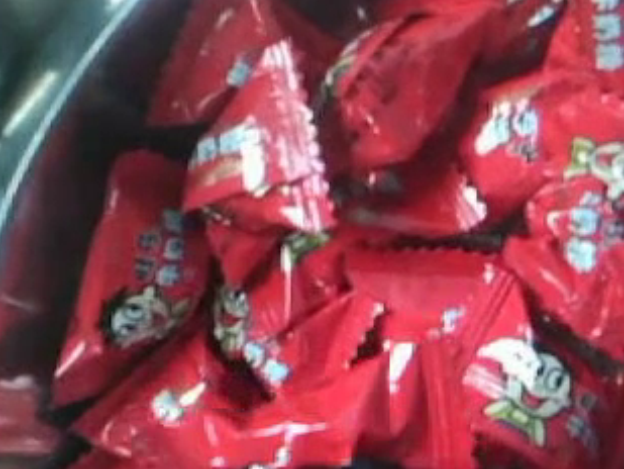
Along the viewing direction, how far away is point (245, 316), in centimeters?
17.3 centimeters
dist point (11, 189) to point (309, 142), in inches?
1.9 inches
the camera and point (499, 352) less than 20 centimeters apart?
yes
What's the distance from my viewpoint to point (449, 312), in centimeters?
16.0 centimeters
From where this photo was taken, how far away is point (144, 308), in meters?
0.169 meters
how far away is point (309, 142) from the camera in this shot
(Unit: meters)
0.149 meters
